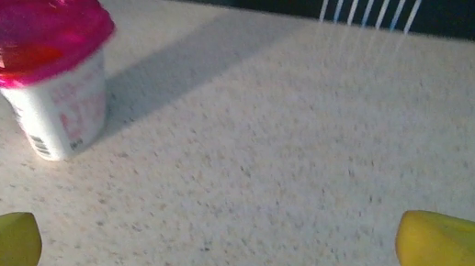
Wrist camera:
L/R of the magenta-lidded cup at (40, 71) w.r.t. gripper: Left
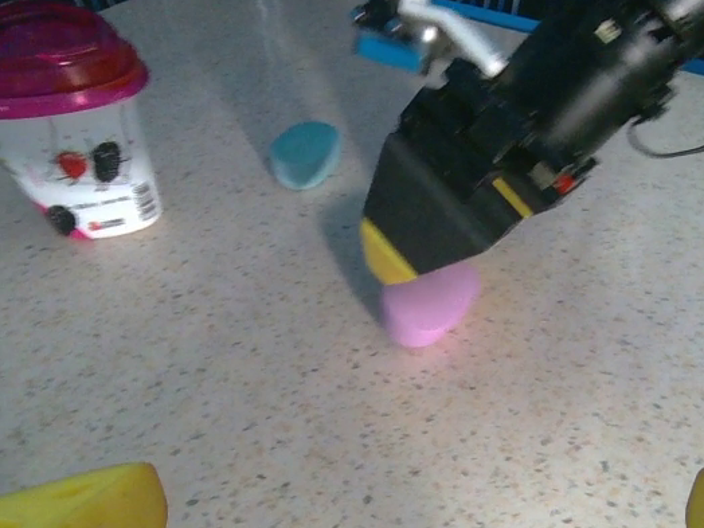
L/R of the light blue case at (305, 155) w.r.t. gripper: Left
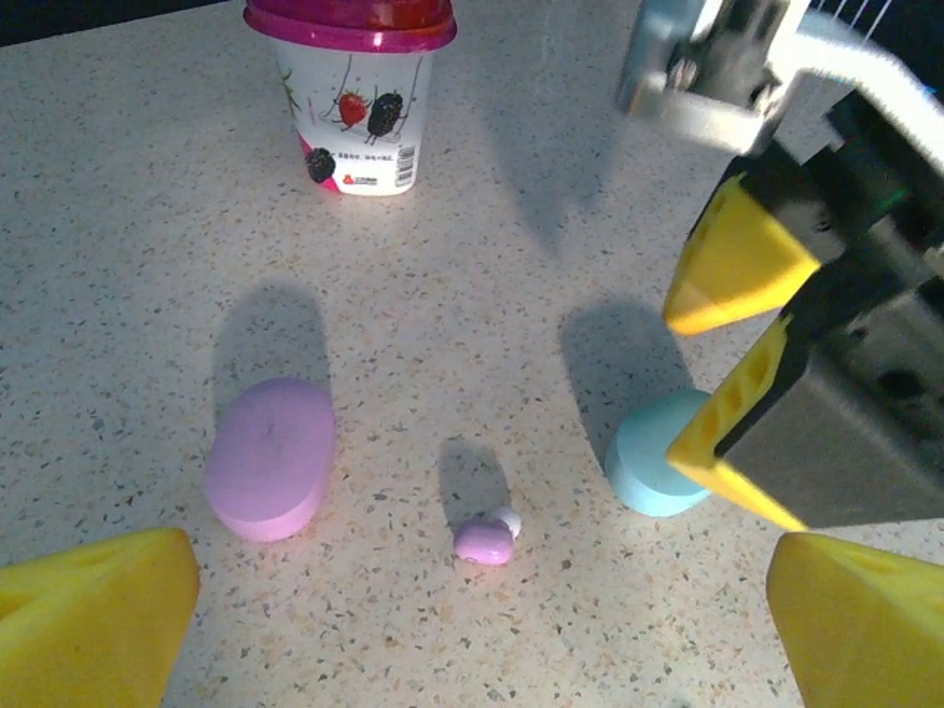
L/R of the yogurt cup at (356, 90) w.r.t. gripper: Left
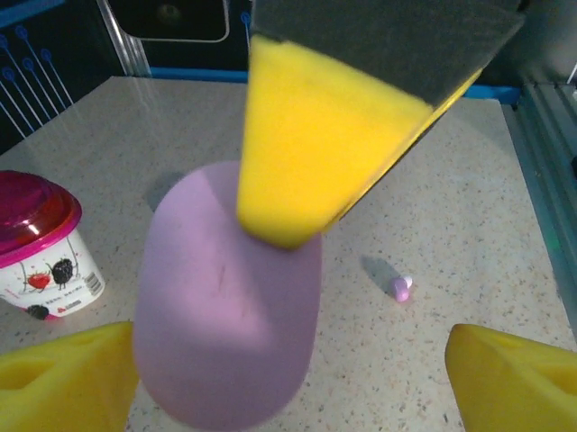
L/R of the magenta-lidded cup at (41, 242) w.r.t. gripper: Left
